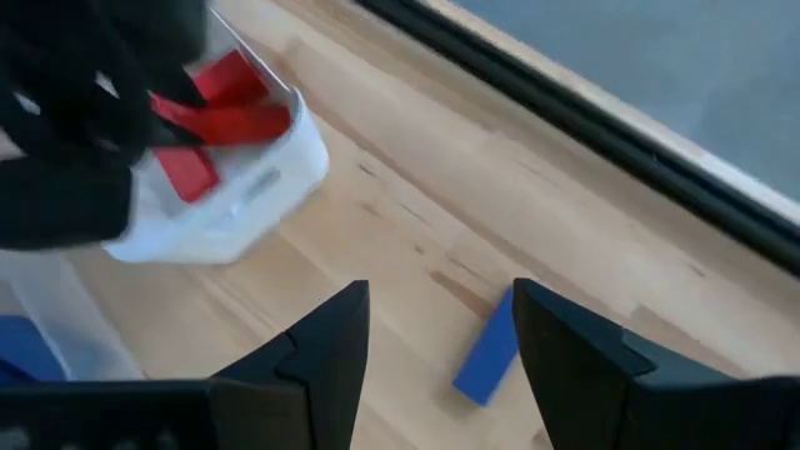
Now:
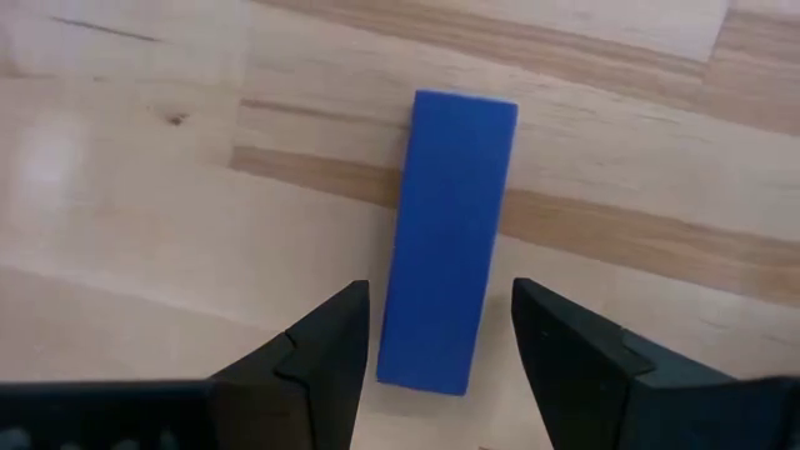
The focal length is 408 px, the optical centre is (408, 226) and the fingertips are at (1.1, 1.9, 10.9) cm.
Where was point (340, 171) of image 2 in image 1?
[471, 297]
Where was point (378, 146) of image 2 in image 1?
[490, 294]
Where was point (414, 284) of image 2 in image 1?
[484, 349]
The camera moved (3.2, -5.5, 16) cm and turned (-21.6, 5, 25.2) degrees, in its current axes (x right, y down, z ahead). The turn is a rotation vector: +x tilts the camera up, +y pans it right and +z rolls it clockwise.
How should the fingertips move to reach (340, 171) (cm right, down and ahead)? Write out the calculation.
In image 1: (471, 297)
Lens distortion: small
With the camera's turn undone = (471, 297) rotated by (21.6, -5, -25.2) degrees = (427, 120)
Parallax in x = 427 − 340 = 87 px
Pixels from centre = 427 − 408 = 19 px
Depth = (focal length × move right − pixels from centre × move ahead) ÷ parallax = (408 × 3.2 − 19 × 16) ÷ 87 = (1305.6 − 304) ÷ 87 = 1001.6 ÷ 87 = 11.5 cm
Right of the camera = (x − centre x) × depth ÷ focal length = (340 − 408) × 11.5 ÷ 408 = -1.9 cm
Down from the camera = (y − centre y) × depth ÷ focal length = (171 − 226) × 11.5 ÷ 408 = -1.6 cm
Offset = (right, down, depth) − fingertips = (-1.9, -1.6, 11.5) − (1.1, 1.9, 10.9) = (-3.0, -3.5, 0.6) cm
Between the fingers? no
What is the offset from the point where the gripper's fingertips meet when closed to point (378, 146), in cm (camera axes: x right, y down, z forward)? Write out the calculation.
In image 1: (490, 294)
Lens distortion: small
With the camera's turn undone = (490, 294) rotated by (21.6, -5, -25.2) degrees = (443, 109)
Parallax in x = 443 − 378 = 65 px
Pixels from centre = 443 − 408 = 35 px
Depth = (focal length × move right − pixels from centre × move ahead) ÷ parallax = (408 × 3.2 − 35 × 16) ÷ 65 = (1305.6 − 560) ÷ 65 = 745.6 ÷ 65 = 11.5 cm
Right of the camera = (x − centre x) × depth ÷ focal length = (378 − 408) × 11.5 ÷ 408 = -0.8 cm
Down from the camera = (y − centre y) × depth ÷ focal length = (146 − 226) × 11.5 ÷ 408 = -2.3 cm
Offset = (right, down, depth) − fingertips = (-0.8, -2.3, 11.5) − (1.1, 1.9, 10.9) = (-1.9, -4.2, 0.6) cm
Between the fingers? no
